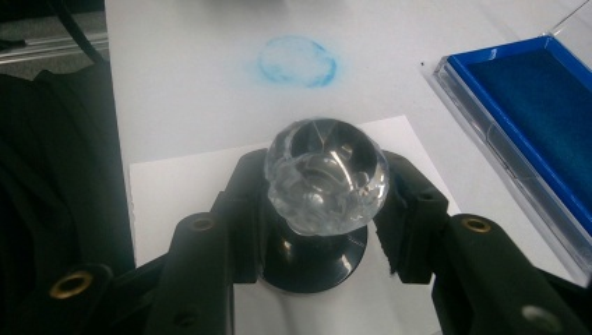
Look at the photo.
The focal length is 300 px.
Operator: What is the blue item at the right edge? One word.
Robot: inkpad
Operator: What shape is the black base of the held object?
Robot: The black base is round.
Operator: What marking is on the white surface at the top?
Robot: smudged blue ink mark
Operator: Looking at this photo, what's the depth of the spot at pixel <252, 311> (centimetres)? Return JSON.
Robot: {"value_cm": 11.9}
Operator: From where this photo was taken, how far away is the stamp seen at <324, 179> (centimetres)? Return JSON.
Robot: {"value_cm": 8.0}
